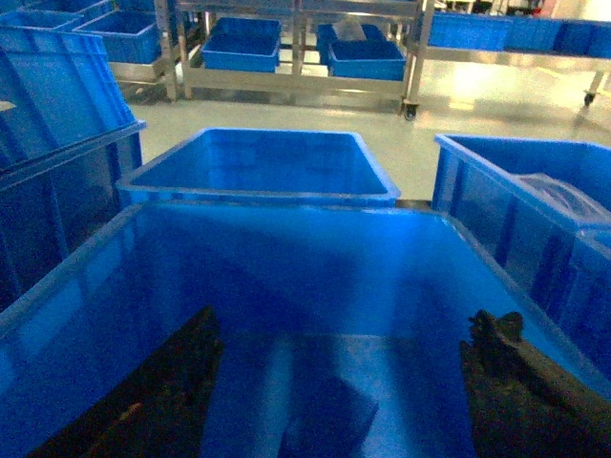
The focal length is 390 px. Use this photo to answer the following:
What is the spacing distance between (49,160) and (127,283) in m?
0.272

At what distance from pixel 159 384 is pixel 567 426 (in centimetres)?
7.2

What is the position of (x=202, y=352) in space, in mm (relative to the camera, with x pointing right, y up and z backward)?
(-25, -26, -88)

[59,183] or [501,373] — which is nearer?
[501,373]

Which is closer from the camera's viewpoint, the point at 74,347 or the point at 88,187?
the point at 74,347

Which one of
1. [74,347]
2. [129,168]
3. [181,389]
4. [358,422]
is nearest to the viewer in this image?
[181,389]

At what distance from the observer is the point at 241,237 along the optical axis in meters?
0.400

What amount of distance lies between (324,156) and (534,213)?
1.446ft

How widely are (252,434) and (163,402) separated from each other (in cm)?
29.9

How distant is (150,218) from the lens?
1.241 feet

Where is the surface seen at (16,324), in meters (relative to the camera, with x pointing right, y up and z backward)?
(-0.160, -0.047, -0.209)

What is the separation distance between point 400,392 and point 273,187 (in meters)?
0.546

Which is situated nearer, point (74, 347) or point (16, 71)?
point (74, 347)

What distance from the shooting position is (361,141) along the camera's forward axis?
0.710m

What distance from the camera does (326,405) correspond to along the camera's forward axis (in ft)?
1.025

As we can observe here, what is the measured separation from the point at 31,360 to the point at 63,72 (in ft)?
1.723

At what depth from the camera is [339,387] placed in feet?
1.085

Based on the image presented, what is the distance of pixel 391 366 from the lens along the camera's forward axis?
1.339 ft

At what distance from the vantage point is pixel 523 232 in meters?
0.479

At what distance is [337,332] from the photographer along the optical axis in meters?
0.447

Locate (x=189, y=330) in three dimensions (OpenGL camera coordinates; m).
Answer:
(-0.028, -0.021, -0.089)

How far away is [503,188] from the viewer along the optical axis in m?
0.526

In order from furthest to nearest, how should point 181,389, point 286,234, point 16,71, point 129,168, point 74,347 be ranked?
point 129,168, point 16,71, point 286,234, point 74,347, point 181,389
